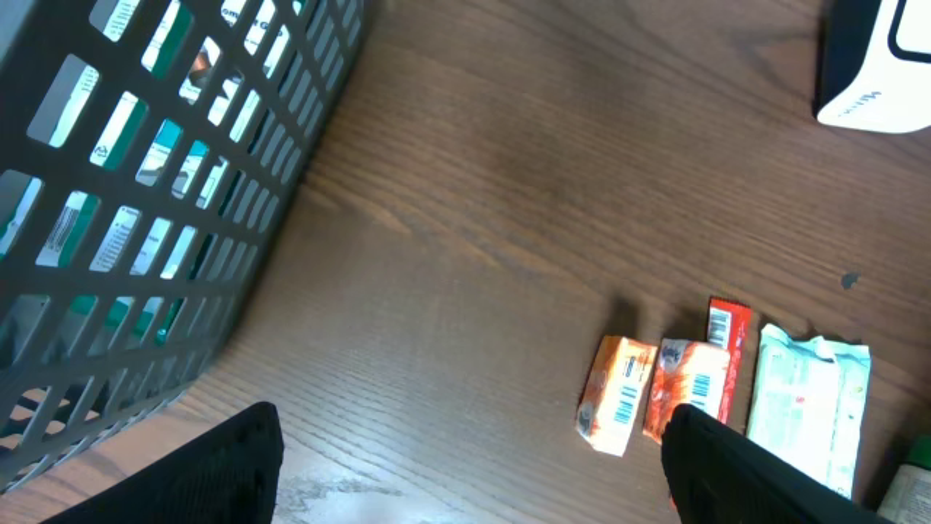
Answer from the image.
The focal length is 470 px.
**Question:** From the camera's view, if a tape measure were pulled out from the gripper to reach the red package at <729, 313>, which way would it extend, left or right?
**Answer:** right

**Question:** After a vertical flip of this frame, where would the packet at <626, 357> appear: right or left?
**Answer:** right

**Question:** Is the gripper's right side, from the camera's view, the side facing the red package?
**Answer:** yes

